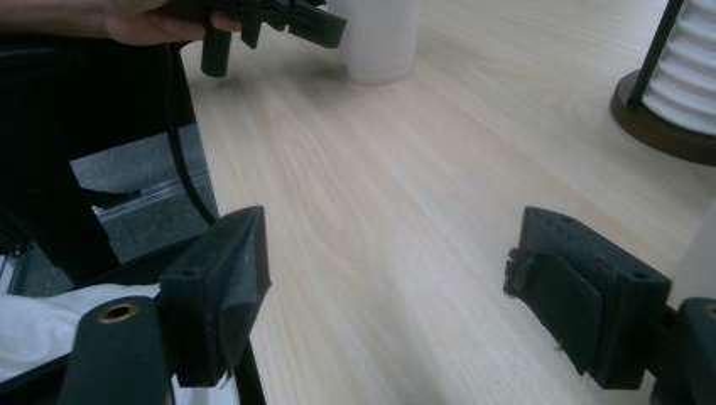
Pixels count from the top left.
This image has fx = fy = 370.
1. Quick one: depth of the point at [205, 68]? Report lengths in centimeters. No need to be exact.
34 centimeters
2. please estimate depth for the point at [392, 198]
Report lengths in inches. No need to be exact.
9 inches
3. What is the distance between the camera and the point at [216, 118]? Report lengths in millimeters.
312 millimeters
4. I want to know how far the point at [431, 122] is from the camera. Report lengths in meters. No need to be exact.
0.27 meters
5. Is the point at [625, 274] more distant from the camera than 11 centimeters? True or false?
false
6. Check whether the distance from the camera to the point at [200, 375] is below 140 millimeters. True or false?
true
